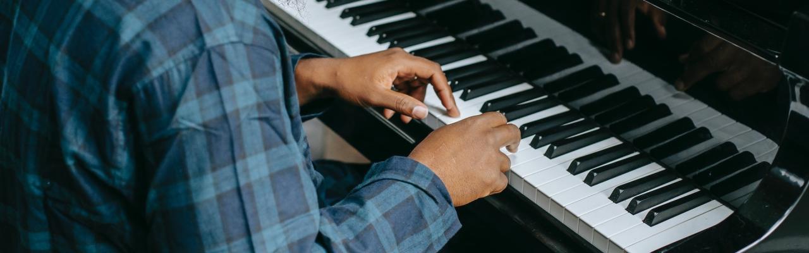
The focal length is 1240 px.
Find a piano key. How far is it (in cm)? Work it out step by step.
Position in the image: (641, 186)
Edge pixels: (609, 198), (673, 173)
Span in the image = √((673 - 609)² + (198 - 173)²) = 69 px
Real span ≈ 7.8 cm
Distance = focal length · real span / span in the image = 1240 · 7.8 / 69 = 140.2 cm
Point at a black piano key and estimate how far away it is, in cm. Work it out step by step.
Position in the image: (675, 207)
Edge pixels: (643, 221), (708, 195)
Span in the image = √((708 - 643)² + (221 - 195)²) = 70 px
Real span ≈ 7.8 cm
Distance = focal length · real span / span in the image = 1240 · 7.8 / 70 = 138.2 cm
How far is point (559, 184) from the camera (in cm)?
143.1
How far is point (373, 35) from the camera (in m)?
1.747
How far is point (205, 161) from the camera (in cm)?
112.7
